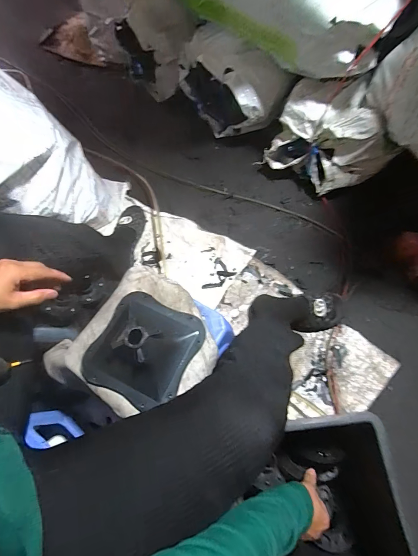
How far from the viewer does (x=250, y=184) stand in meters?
1.076

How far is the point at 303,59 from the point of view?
31.19 inches

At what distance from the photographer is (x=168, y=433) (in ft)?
1.344

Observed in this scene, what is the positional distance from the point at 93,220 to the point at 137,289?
45.6 cm

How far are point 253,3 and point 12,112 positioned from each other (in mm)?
694

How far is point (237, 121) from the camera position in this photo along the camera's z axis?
3.504ft

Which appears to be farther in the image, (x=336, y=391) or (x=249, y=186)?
(x=249, y=186)

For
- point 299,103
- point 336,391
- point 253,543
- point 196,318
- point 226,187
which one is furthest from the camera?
point 226,187

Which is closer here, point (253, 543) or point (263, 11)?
point (253, 543)

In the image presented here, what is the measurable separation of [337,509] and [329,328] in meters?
0.408

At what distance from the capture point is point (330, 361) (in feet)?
2.639

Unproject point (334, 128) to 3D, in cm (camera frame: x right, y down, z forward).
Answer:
(35.2, -42.0, 84.7)

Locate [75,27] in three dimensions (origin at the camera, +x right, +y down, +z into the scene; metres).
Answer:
(-0.728, -1.370, 1.651)

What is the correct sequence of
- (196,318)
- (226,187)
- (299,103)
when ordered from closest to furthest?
(196,318) < (299,103) < (226,187)

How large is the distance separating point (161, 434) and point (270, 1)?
1.017m

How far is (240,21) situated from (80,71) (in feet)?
3.670

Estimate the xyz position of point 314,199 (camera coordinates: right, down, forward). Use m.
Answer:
(0.362, -0.271, 1.037)

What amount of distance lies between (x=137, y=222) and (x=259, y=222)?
39.7 cm

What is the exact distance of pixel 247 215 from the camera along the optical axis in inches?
39.89

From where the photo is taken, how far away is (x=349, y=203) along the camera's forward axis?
978 mm

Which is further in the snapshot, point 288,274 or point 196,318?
point 288,274

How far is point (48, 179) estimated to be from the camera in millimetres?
757

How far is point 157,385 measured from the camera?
0.508m
